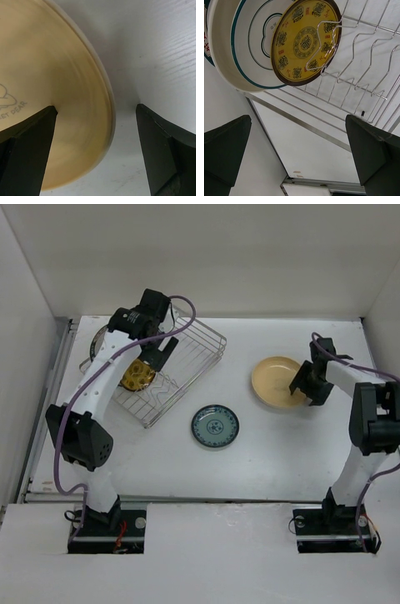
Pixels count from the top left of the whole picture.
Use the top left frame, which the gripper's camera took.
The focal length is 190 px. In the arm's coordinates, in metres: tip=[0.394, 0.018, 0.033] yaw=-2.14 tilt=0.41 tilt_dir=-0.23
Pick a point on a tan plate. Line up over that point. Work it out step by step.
Tan plate: pixel (21, 64)
Going straight down, the gripper lands at: (95, 108)
Gap right in the image ≈ -0.051 m
Gap up in the image ≈ 0.039 m
Image right, in the arm's axes = (cos(yaw), sin(yaw)) = (cos(-2.14), sin(-2.14)) = (-0.539, -0.842)
Image up, in the arm's axes = (-sin(yaw), cos(yaw)) = (0.842, -0.539)
Move = gap right · image right + gap up · image up = -0.051 · (-0.539, -0.842) + 0.039 · (0.842, -0.539) = (0.060, 0.022) m
New position = tip + move = (0.394, 0.018) + (0.060, 0.022) = (0.454, 0.040) m
Distance to move = √(0.060² + 0.022²) = 0.064 m
Lined up already (within 0.02 m)? 0.064 ≥ 0.02, so no
